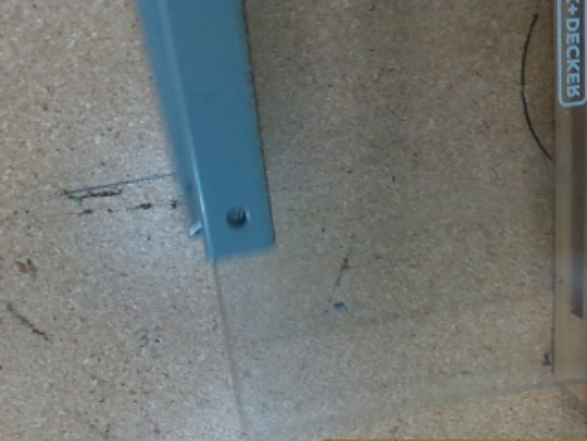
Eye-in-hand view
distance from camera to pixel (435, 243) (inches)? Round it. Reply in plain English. The depth is 11 inches.
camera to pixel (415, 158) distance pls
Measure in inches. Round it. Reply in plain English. 10 inches.
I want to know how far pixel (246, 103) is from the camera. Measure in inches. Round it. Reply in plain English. 7 inches, roughly.
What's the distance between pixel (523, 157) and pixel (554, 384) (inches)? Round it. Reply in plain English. Roughly 5 inches in a straight line.
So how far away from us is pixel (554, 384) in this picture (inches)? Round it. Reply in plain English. Close to 12 inches.
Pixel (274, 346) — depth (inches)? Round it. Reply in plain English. I'd estimate 11 inches.
